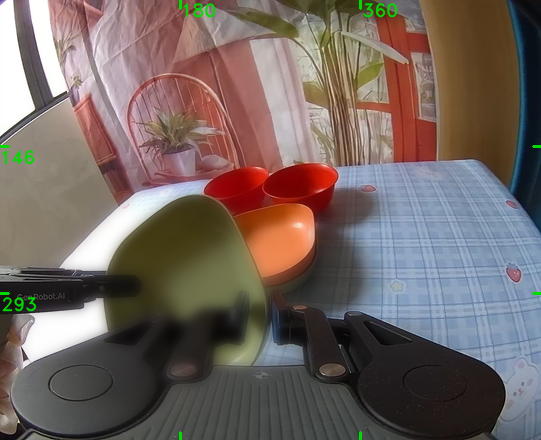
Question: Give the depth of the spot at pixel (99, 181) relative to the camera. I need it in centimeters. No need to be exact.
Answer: about 105 centimeters

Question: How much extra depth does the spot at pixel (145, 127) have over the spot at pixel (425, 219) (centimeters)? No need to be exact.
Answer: about 42 centimeters

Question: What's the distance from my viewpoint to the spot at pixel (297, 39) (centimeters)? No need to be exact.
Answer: about 43 centimeters

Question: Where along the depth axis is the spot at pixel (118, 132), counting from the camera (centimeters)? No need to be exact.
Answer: about 79 centimeters

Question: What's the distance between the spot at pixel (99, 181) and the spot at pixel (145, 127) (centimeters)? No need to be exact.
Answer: about 54 centimeters

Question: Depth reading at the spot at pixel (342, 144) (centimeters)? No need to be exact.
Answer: about 56 centimeters

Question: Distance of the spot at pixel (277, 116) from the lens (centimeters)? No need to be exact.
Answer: about 58 centimeters

